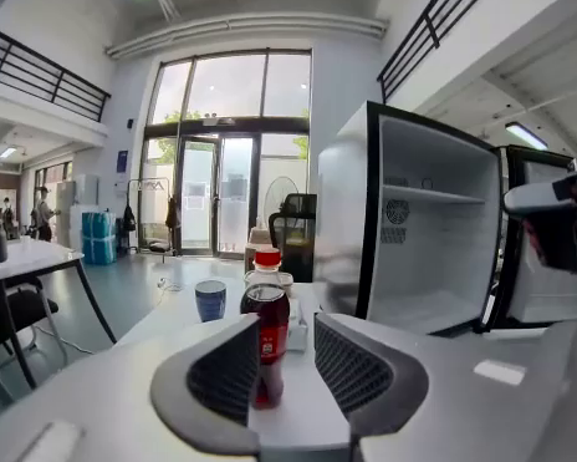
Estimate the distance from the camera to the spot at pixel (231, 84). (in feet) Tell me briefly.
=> Approximately 10.2 ft.
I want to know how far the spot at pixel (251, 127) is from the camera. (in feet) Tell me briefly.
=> Approximately 10.5 ft.
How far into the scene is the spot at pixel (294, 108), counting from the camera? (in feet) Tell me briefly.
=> Roughly 10.3 ft from the viewpoint.
